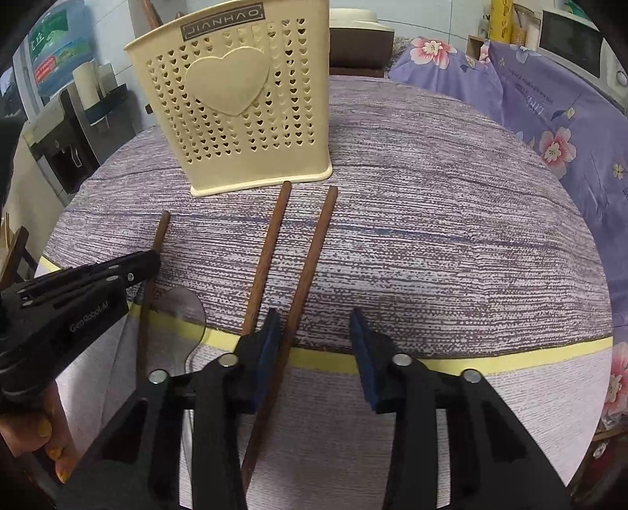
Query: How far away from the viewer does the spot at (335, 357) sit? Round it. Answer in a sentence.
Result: The estimated depth of the spot at (335, 357) from the camera is 12 centimetres.
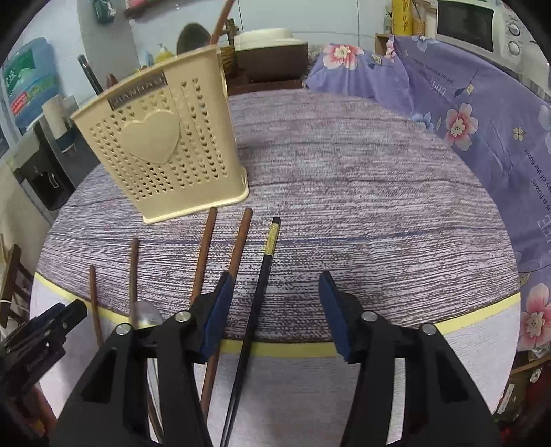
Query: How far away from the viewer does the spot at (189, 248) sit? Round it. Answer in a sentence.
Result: The estimated depth of the spot at (189, 248) from the camera is 19 centimetres.
